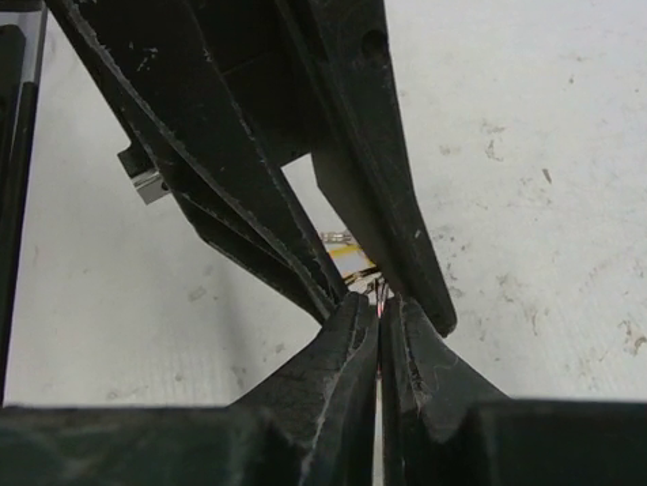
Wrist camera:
camera range to the surface at (269, 402) (millimeters): 81
3D distance between the surface at (562, 449) and the surface at (378, 85) (millimeters): 123
the surface at (64, 128) depth (from camera) (millimeters): 450
front-most of the surface at (562, 449), the surface at (212, 339): surface at (562, 449)
nearer to lens (the surface at (378, 85) / the surface at (416, 66)): surface at (378, 85)
lens-to-surface at (625, 177) distance (millimeters): 381
Euclidean distance the surface at (416, 66) to the surface at (269, 402) (millimeters): 415
